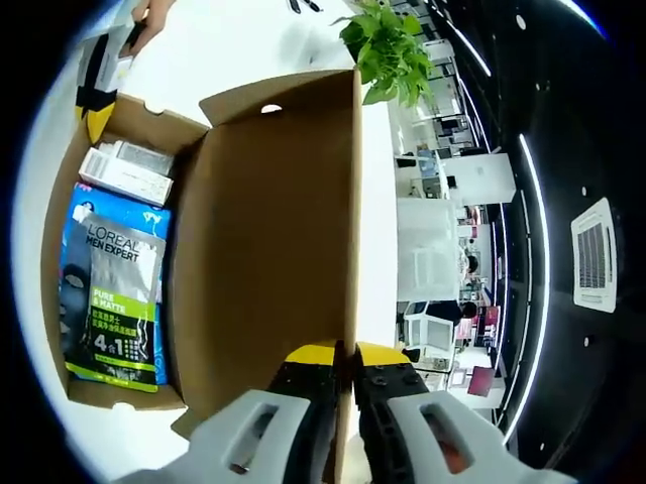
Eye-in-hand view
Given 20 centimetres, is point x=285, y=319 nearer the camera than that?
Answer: yes
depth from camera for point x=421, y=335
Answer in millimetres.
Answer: It's 2271 millimetres away.
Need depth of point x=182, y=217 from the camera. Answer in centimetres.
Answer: Roughly 16 centimetres.
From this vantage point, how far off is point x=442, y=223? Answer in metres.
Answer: The camera is 0.92 metres from point x=442, y=223.
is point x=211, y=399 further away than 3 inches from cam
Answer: yes
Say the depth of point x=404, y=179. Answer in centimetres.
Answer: It's 332 centimetres away.
